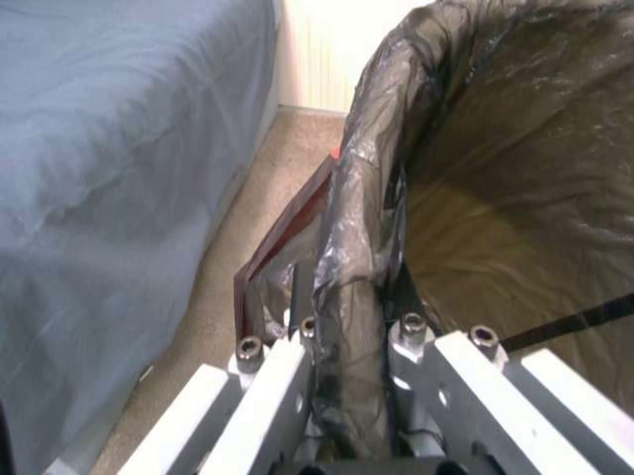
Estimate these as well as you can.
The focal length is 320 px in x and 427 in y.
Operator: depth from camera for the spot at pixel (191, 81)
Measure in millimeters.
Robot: Close to 422 mm.
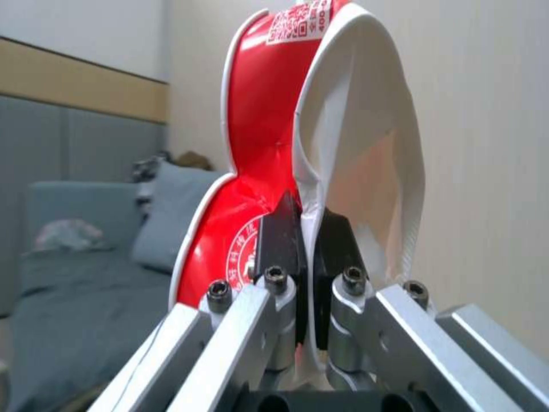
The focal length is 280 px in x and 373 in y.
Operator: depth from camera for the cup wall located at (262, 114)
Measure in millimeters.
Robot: Close to 160 mm.
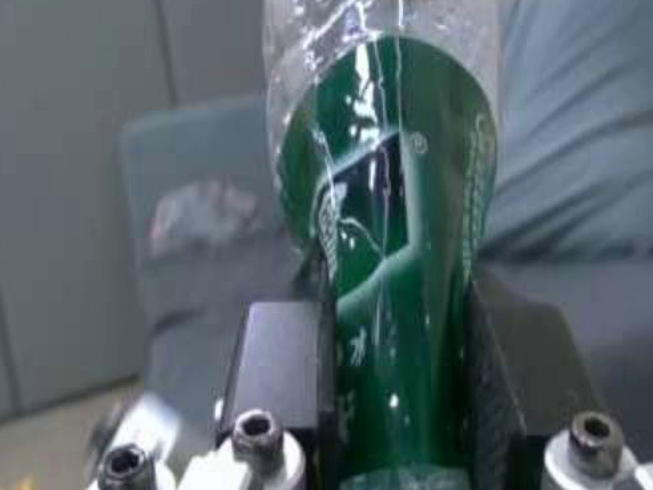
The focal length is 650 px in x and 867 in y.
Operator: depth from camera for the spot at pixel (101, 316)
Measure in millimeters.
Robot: Close to 1812 mm.
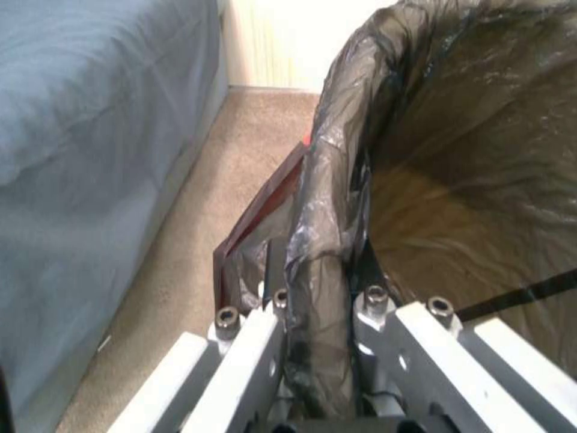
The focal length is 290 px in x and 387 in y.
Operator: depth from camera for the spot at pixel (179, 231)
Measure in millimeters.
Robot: Close to 595 mm.
